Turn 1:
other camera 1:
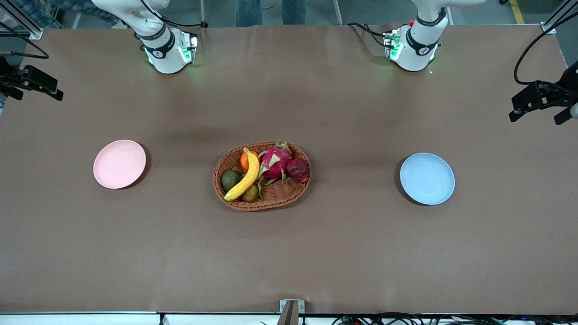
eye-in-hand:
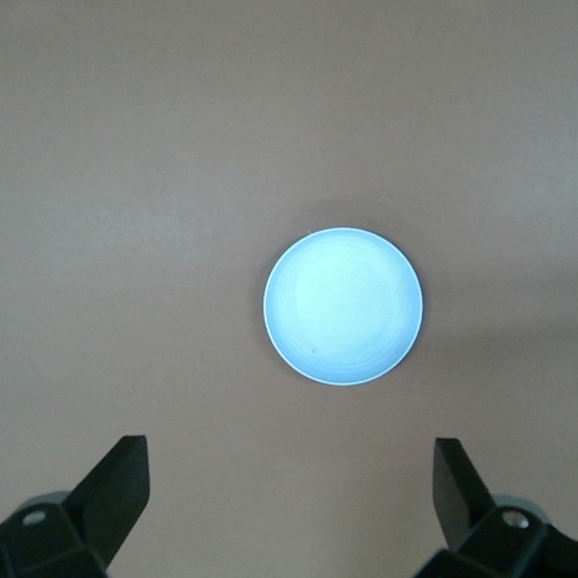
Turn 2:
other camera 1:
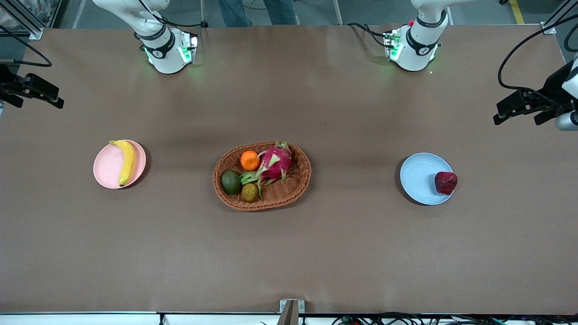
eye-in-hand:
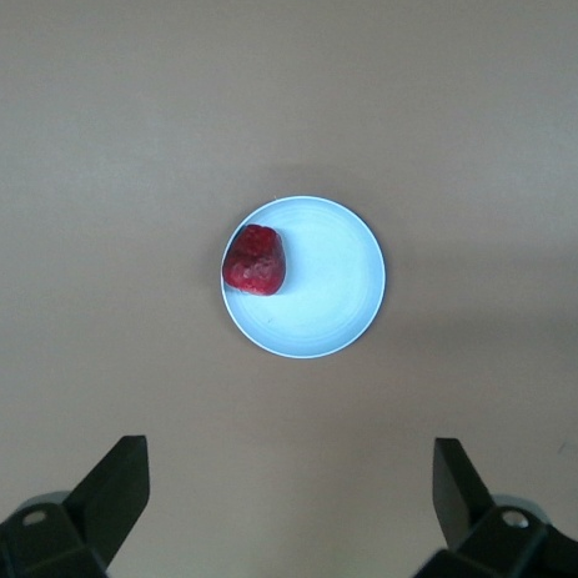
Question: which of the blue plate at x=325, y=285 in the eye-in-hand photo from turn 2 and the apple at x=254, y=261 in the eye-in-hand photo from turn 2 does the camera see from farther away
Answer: the blue plate

